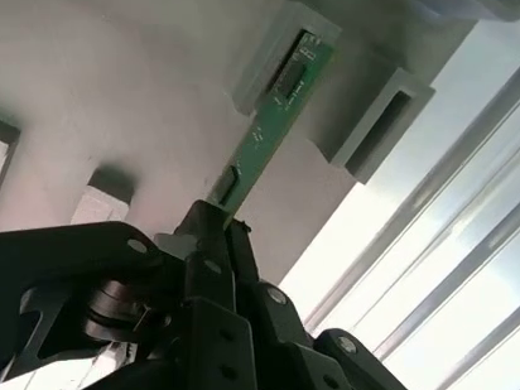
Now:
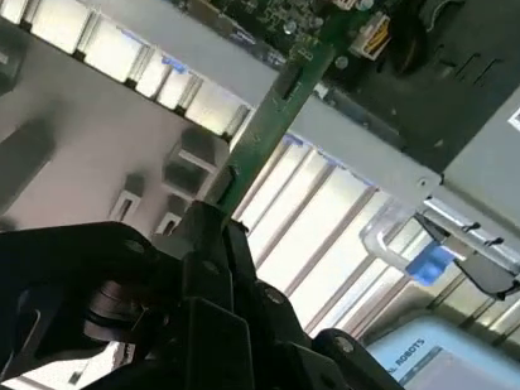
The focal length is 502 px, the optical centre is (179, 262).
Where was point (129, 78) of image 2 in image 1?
out of view
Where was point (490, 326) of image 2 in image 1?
out of view
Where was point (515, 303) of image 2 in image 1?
out of view
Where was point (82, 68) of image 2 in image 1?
out of view
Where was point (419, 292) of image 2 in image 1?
out of view
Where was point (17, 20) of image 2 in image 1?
out of view
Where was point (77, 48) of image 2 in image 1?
out of view
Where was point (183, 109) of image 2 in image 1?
out of view
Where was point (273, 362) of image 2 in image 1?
on the gripper
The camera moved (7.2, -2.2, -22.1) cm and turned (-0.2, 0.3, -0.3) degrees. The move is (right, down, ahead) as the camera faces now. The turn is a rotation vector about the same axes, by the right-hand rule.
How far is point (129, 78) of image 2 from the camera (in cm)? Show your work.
Same point in image 1: out of view, so can't triangulate
Depth by eye: about 35.2 cm
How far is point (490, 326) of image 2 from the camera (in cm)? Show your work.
Same point in image 1: out of view, so can't triangulate
Depth by eye: about 44.8 cm
